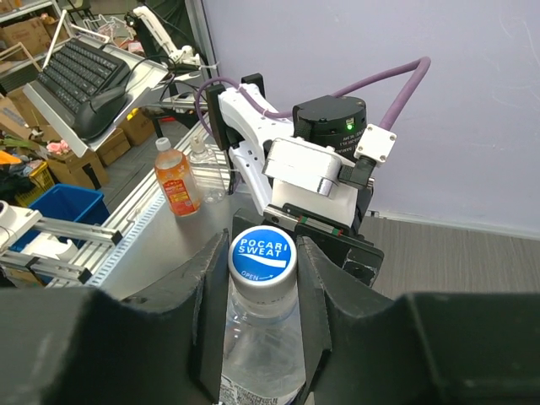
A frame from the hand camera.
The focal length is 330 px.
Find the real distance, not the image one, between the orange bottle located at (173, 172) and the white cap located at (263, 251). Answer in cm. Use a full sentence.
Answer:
Between the orange bottle located at (173, 172) and the white cap located at (263, 251), the distance is 66.6 cm.
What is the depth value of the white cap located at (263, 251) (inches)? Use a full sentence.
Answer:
The estimated depth of the white cap located at (263, 251) from the camera is 5.2 in.
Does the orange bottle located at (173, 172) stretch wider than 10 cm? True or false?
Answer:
False
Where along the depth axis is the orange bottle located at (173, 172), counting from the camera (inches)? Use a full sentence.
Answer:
From where the picture was taken, the orange bottle located at (173, 172) is about 29.7 in away.
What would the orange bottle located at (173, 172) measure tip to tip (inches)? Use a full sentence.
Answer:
At its longest, the orange bottle located at (173, 172) measures roughly 7.8 in.
